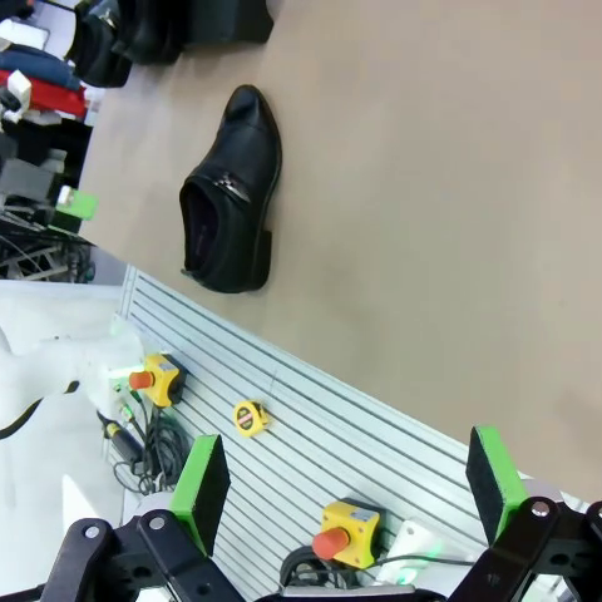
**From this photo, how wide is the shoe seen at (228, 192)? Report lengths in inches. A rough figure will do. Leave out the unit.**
4

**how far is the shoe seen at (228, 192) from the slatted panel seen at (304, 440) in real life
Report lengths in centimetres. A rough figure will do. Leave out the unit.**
40

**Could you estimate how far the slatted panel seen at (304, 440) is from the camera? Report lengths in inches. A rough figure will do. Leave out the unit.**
27

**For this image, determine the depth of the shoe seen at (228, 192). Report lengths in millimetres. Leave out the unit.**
484

